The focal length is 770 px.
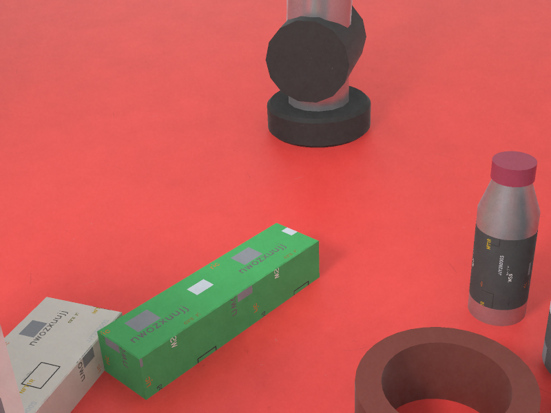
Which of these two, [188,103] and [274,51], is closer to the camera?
[274,51]

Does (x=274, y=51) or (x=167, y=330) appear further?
(x=274, y=51)

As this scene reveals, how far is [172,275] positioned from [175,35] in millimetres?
694

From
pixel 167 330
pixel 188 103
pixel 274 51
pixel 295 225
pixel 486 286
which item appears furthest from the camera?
pixel 188 103

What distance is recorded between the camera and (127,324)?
536 millimetres

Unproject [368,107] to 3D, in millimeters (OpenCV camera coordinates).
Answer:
(105, -112, 872)

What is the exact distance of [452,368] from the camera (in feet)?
1.630

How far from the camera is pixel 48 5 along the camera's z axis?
4.790 feet

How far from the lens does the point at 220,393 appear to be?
1.726ft

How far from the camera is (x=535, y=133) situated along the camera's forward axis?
866mm

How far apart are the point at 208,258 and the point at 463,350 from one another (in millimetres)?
261

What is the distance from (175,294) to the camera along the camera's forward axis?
1.852ft

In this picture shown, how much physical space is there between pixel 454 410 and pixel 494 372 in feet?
0.151

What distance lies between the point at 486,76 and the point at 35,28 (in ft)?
2.518

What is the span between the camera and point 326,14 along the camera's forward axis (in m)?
0.806

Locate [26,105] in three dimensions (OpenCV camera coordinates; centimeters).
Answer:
(-32.7, -13.3, 101.1)

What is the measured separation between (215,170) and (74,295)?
0.242 m

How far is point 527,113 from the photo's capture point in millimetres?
918

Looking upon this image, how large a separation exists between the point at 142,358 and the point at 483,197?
0.262 metres

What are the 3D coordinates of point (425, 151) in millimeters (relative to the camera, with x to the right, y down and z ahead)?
(164, -60, 839)

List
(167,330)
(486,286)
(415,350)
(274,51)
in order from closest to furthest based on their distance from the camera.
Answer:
(415,350) < (167,330) < (486,286) < (274,51)

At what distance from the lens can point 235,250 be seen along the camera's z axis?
61.4 cm
